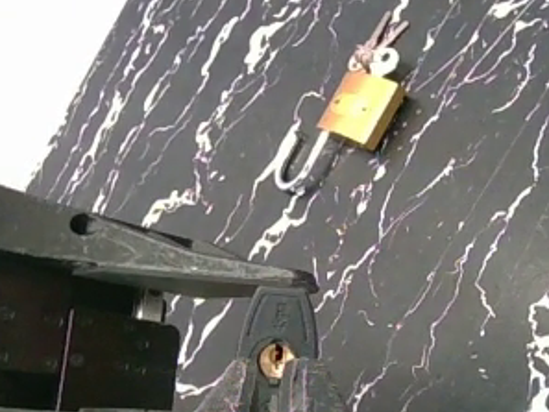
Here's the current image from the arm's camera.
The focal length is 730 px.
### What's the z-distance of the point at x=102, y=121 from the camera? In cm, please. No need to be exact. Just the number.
69

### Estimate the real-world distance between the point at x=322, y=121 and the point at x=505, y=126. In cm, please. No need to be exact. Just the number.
12

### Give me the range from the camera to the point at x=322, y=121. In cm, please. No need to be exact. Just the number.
44

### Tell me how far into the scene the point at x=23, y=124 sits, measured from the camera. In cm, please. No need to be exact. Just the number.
76

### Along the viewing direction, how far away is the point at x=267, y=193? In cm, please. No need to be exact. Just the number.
48

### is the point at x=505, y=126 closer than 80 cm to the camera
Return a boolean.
true

